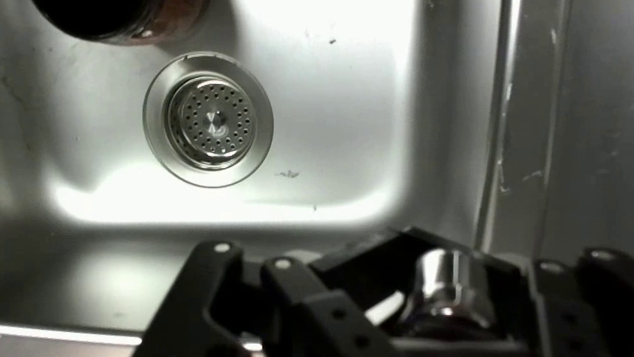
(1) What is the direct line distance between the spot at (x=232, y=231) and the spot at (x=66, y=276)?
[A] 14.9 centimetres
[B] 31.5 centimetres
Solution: A
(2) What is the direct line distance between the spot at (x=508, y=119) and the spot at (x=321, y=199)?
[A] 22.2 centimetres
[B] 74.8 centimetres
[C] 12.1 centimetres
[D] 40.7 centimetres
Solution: A
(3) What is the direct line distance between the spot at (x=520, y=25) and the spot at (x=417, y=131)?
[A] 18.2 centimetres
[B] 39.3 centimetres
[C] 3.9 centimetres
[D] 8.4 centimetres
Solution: A
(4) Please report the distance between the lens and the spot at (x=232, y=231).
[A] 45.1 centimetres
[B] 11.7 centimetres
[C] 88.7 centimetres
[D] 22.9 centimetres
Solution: A
